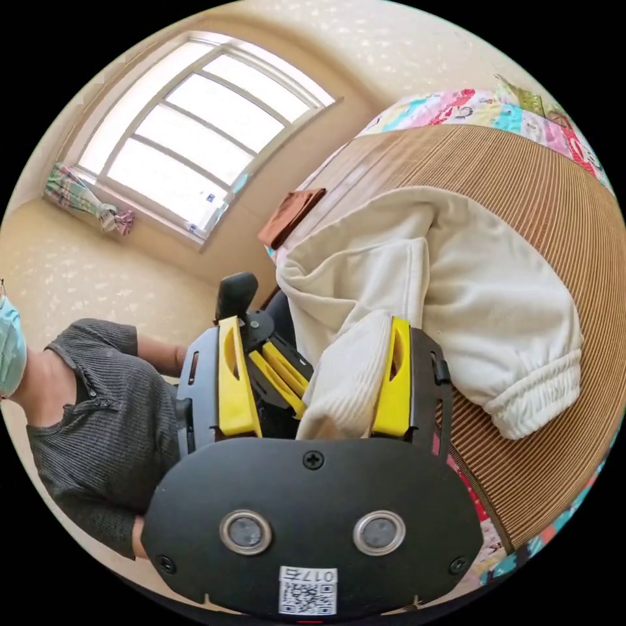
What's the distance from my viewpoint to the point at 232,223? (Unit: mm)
1546 mm

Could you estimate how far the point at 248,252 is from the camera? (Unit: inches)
68.9 in

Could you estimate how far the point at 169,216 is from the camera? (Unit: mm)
1336 mm

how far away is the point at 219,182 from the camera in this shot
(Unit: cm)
138.3 cm

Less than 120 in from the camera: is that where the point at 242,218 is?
yes

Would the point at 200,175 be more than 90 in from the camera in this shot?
no

